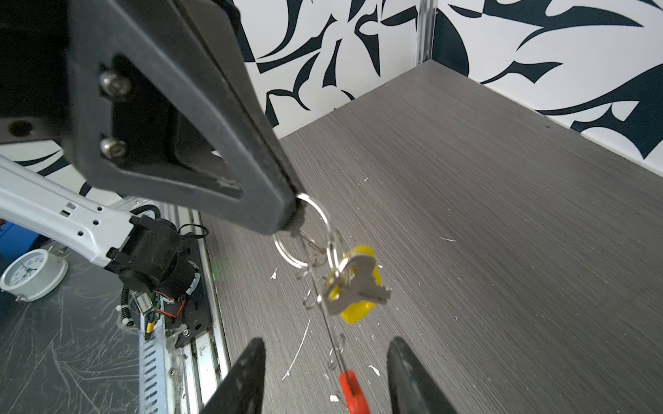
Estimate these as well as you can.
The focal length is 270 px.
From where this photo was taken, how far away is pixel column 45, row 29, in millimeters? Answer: Maybe 68 mm.
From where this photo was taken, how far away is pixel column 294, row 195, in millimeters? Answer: Maybe 77 mm.
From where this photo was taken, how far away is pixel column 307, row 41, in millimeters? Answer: Maybe 620 mm.
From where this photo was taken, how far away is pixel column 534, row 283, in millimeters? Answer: Maybe 370 mm.
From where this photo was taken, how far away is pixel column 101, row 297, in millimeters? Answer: Maybe 486 mm.
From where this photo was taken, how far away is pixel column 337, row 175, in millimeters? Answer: Maybe 556 mm.
